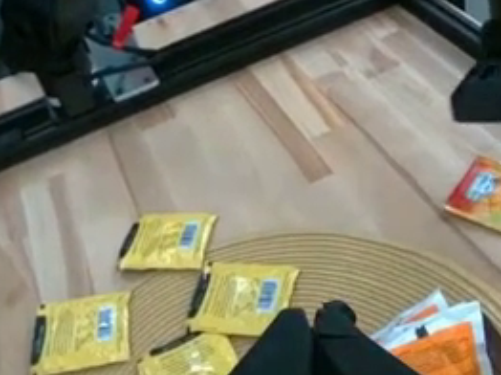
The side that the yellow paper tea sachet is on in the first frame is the left.
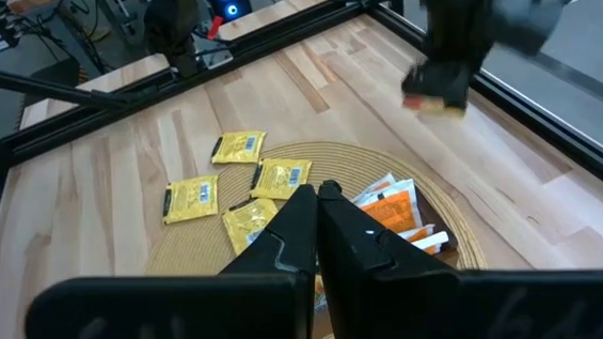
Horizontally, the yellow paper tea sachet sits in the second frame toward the left.
